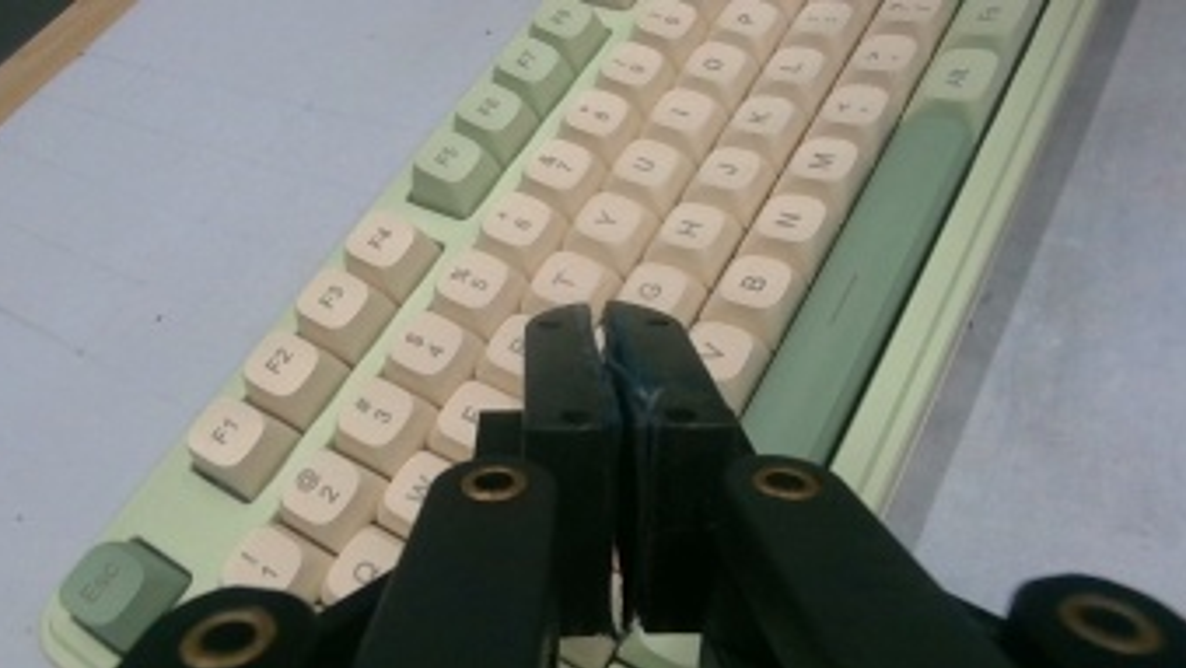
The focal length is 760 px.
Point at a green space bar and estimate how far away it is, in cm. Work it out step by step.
Location: (806, 396)
Edge pixels: (826, 267), (901, 304)
Span in the image = sqrt((901 - 826)^2 + (304 - 267)^2) = 84 px
True span ≈ 1.7 cm
Distance from the camera = focal length * true span / span in the image = 760 * 1.7 / 84 = 15.4 cm
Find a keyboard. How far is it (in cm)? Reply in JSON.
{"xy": [739, 166], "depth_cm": 17.5}
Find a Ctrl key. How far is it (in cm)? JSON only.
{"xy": [127, 585], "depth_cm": 14.8}
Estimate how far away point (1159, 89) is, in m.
0.195
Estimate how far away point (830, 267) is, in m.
0.160
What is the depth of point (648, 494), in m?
0.085
